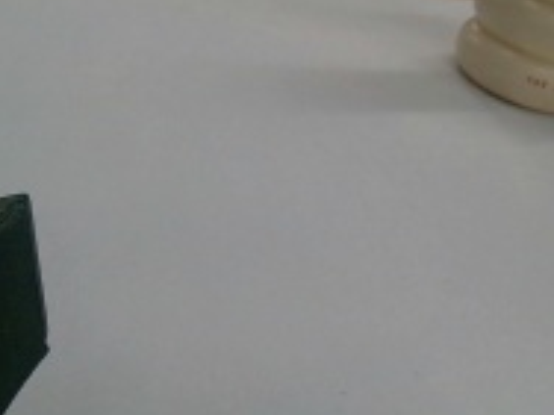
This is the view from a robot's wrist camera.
Q: Could you figure out which of the spot at (275, 13) and the spot at (204, 130) is farther away?
A: spot at (275, 13)
Q: Of the spot at (375, 45) and the spot at (352, 231), which one is farther from the camera?
A: spot at (375, 45)
Q: Please tell me the depth of the spot at (302, 204) as seen from the camera. Give it in centimetres.
A: 26.5
Q: The spot at (467, 239) is less than 40cm from camera, true? Reply YES or NO.
A: YES
Q: Roughly how far is the spot at (134, 357) from the spot at (302, 204) in the actual scene (centimetres)?
A: 10.6
